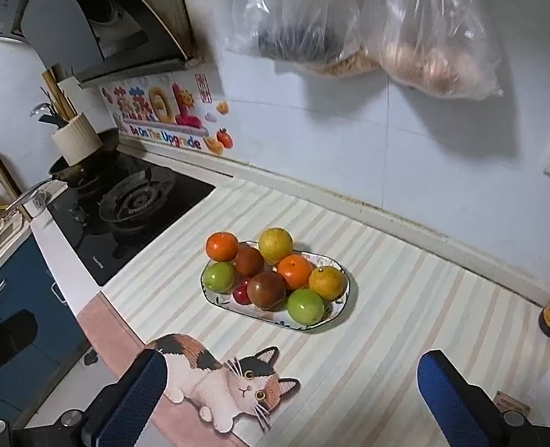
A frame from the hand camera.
Where along the depth axis is the surface at (290, 288), counting from the camera?
=> 51.8 cm
please estimate depth for the surface at (280, 102)
=> 59.4 cm
Camera distance of the surface at (276, 79)?
=> 56.2 cm
Which of the surface at (514, 157) and the surface at (373, 283) is the camera farther from?
=> the surface at (373, 283)
So how far away from us is the surface at (513, 123) in this picture?
=> 32.0 cm
What's the camera depth reading for the surface at (68, 68)?
=> 73.2 cm
